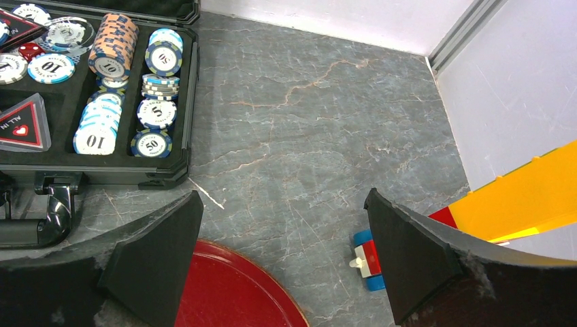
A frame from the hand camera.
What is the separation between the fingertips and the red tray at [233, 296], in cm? 18.2
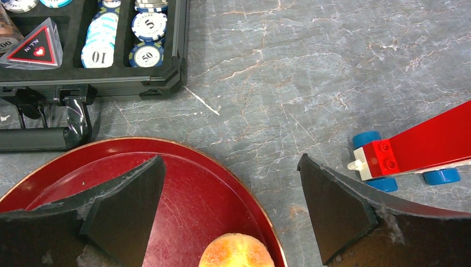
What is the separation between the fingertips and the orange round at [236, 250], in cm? 9.5
